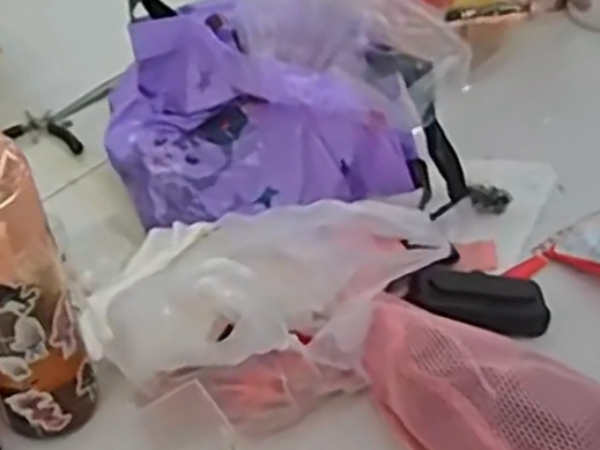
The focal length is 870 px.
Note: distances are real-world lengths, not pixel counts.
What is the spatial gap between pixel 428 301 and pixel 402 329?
0.320ft

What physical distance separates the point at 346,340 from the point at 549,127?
479 mm

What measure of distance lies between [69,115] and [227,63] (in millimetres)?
239

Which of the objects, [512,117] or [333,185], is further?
[512,117]

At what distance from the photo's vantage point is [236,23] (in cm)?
74.3

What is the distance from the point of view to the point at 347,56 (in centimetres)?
74.9

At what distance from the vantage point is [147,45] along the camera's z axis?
2.591 ft

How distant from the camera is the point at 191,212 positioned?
0.731 m

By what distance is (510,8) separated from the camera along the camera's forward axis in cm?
85.2

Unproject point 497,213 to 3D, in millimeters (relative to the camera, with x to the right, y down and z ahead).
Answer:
(172, -10, 781)

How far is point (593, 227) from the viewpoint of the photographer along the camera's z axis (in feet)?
2.436

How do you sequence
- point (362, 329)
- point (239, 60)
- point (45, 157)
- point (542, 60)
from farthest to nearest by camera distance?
point (542, 60)
point (45, 157)
point (239, 60)
point (362, 329)

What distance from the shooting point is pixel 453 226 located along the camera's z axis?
77.5 centimetres

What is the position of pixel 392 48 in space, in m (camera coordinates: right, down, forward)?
(0.075, -0.145, 0.733)

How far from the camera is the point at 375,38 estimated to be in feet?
2.414

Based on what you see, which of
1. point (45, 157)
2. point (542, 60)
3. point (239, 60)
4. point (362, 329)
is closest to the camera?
point (362, 329)

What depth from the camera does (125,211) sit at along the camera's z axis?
2.628 ft

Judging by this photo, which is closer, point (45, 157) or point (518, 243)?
point (518, 243)

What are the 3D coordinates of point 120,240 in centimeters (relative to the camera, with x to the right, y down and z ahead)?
(-15.7, 1.3, 74.9)

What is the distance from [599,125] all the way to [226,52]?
43.3cm

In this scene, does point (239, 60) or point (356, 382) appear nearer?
point (356, 382)

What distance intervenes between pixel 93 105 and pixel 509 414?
1.727 ft

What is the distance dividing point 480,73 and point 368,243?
1.371 feet
